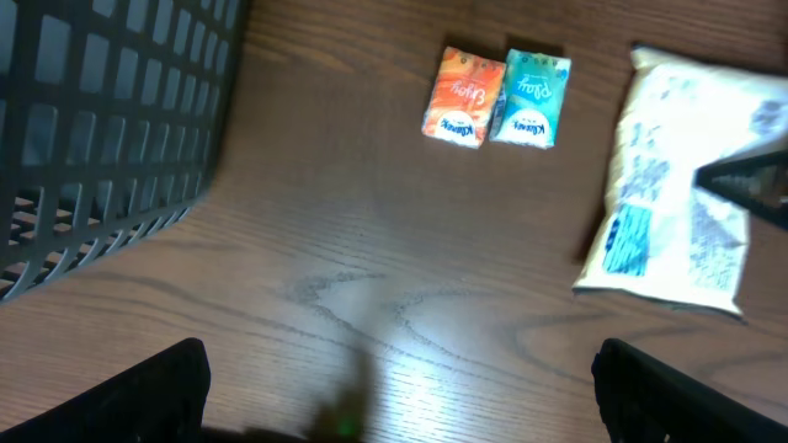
On the wrist camera, does the arm need to shift up or down to be pointed dead at the orange packet at column 469, row 80?
up
gap between jaw tips and the teal packet at column 530, row 102 in cm? Leave out the unit.
29
In order to align with the orange packet at column 469, row 80, should the arm translate left or right?
right
How far forward until the jaws are level with the orange packet at column 469, row 80 in cm? Leave out the unit.
28
